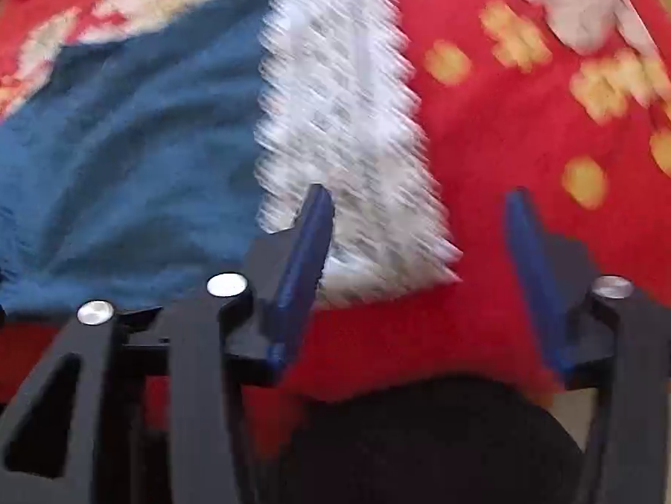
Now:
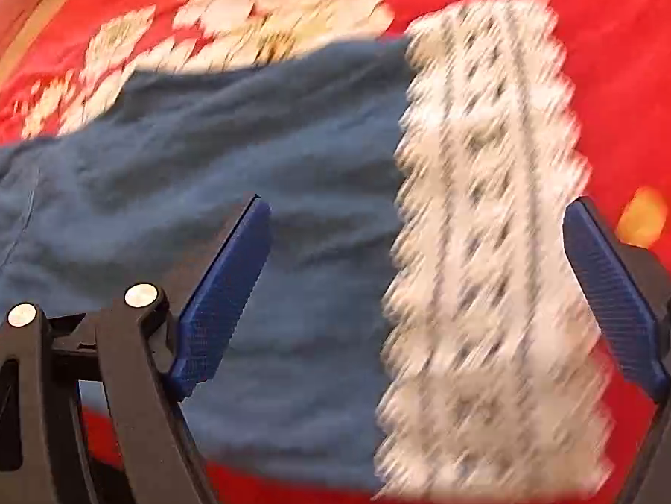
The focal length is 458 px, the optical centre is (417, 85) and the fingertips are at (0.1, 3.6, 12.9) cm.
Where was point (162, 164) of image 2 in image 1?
[91, 111]
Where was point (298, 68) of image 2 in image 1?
[190, 12]
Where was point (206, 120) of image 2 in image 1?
[123, 66]
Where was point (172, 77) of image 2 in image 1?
[94, 48]
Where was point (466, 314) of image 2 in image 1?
[314, 132]
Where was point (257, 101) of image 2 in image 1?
[161, 44]
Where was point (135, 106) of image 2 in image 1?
[66, 79]
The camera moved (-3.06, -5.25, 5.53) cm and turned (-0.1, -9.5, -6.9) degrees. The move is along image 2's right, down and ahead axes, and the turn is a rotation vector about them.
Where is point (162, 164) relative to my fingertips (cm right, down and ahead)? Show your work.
In image 1: (91, 111)
Lens distortion: too large to triangulate
Depth ≈ 21.9 cm
Right of the camera ≈ -13.8 cm
Down from the camera ≈ 4.3 cm
Offset = (right, down, depth) - fingertips = (-13.8, 4.3, 21.9) - (0.1, 3.6, 12.9) = (-13.9, 0.7, 9.0) cm
Between the fingers? no
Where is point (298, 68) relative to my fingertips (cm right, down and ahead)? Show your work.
In image 1: (190, 12)
Lens distortion: too large to triangulate
Depth ≈ 22.9 cm
Right of the camera ≈ -6.1 cm
Down from the camera ≈ -0.9 cm
Offset = (right, down, depth) - fingertips = (-6.1, -0.9, 22.9) - (0.1, 3.6, 12.9) = (-6.2, -4.5, 10.0) cm
Between the fingers? no
